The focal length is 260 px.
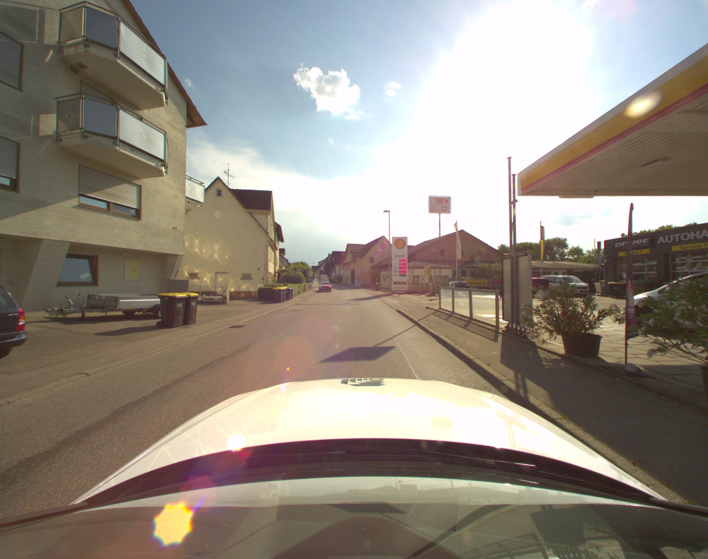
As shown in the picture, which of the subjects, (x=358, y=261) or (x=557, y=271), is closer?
(x=557, y=271)

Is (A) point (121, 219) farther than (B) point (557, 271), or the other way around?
(B) point (557, 271)

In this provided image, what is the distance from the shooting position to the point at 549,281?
24099 millimetres

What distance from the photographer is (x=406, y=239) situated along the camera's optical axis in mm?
29153

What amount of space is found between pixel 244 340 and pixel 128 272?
795 centimetres

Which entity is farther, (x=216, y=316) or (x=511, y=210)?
(x=216, y=316)

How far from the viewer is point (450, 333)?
6795 millimetres

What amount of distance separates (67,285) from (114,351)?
6177mm

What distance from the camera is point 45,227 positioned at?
7.87 metres

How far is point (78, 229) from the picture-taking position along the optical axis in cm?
865

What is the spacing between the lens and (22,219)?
742cm

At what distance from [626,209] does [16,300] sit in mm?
10110

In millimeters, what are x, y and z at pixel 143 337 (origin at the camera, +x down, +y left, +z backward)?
(1573, 5742, -7052)

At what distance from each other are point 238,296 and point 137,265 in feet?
38.8

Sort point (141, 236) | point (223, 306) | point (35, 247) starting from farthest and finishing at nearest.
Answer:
1. point (223, 306)
2. point (141, 236)
3. point (35, 247)

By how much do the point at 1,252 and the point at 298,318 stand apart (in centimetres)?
900

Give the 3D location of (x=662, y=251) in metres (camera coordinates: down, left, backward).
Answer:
(-1.92, -22.61, -19.72)

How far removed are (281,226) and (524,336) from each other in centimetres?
2862

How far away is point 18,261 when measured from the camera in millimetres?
8032

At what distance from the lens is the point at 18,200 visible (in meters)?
7.33

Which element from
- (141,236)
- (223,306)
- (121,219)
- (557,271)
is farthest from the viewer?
(557,271)

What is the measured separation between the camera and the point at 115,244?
31.7 feet

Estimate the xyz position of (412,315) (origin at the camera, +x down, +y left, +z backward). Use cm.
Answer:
(148, -213, -1052)
